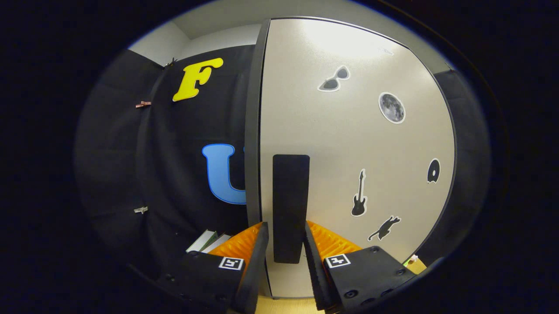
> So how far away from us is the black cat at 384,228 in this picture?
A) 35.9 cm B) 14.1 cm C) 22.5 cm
B
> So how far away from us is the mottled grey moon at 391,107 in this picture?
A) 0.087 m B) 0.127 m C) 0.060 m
B
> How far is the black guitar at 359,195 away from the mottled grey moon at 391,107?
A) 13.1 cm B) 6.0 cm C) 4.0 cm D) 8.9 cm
A
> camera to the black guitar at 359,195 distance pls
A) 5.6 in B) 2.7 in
A
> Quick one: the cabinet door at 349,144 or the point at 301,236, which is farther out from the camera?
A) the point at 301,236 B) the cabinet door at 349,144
B
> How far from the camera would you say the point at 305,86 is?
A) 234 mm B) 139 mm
B
